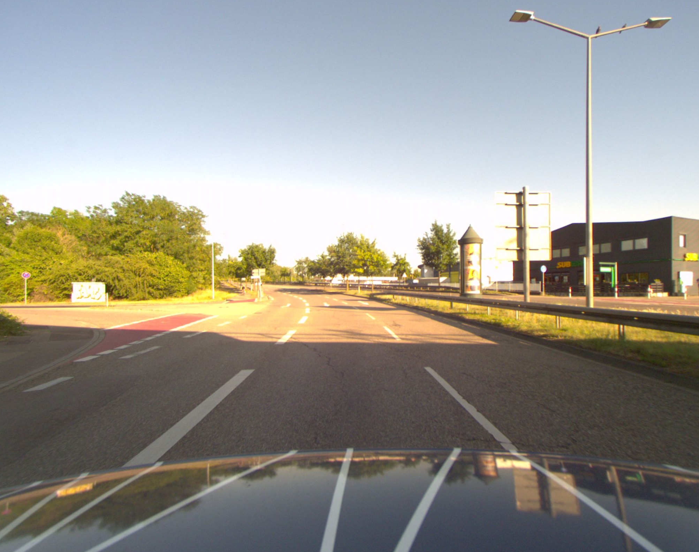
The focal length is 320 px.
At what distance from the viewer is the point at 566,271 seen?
38.8 meters

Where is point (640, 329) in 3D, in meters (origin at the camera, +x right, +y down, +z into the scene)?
(5.26, 0.98, 5.69)

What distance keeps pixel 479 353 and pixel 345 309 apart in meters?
15.2

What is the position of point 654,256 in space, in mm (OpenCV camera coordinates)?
(29071, -1815, 30274)

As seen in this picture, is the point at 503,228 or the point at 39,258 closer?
the point at 503,228

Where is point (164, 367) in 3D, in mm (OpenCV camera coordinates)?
(-4098, 2036, 6931)

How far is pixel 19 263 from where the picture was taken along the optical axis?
33.3 metres

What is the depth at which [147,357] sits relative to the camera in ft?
26.6

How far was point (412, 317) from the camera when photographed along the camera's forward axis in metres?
15.3

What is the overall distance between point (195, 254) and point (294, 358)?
138ft

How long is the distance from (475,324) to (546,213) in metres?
6.75

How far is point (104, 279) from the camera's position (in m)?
33.0

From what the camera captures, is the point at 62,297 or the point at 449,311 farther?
the point at 62,297

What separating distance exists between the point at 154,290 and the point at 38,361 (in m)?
32.2

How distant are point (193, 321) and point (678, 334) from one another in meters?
16.9

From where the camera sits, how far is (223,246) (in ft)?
171

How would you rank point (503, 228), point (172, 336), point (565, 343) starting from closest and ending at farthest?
1. point (565, 343)
2. point (172, 336)
3. point (503, 228)

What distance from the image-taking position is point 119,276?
33461 millimetres

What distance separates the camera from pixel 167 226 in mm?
44526

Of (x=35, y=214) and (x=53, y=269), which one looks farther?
(x=35, y=214)

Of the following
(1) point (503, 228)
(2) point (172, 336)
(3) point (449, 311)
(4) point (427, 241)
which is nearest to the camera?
(2) point (172, 336)

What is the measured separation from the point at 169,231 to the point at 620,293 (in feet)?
175

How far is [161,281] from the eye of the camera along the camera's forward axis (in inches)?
1432
